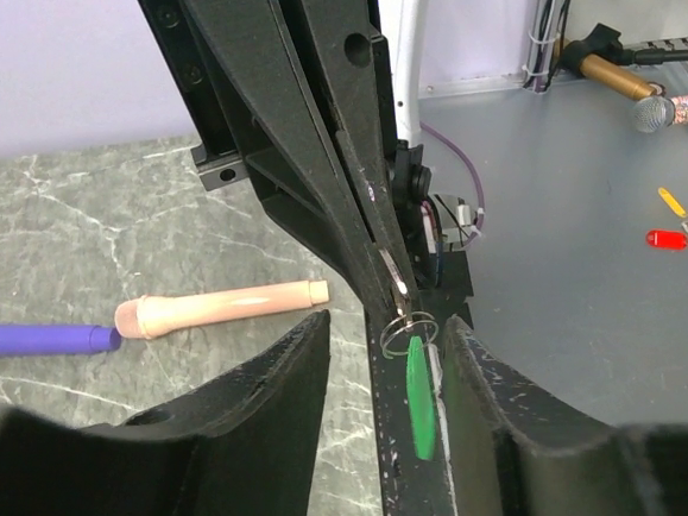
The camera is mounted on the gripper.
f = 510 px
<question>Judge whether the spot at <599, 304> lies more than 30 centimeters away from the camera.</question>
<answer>Yes.</answer>
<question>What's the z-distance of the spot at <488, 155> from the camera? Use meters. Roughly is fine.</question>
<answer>0.71 meters.</answer>
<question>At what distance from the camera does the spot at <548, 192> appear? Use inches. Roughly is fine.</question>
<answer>26 inches.</answer>
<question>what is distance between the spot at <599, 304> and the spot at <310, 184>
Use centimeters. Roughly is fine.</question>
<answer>50 centimeters.</answer>
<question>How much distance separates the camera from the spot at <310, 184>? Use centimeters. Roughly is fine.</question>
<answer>15 centimeters.</answer>
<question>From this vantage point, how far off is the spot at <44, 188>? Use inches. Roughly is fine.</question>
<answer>31 inches.</answer>
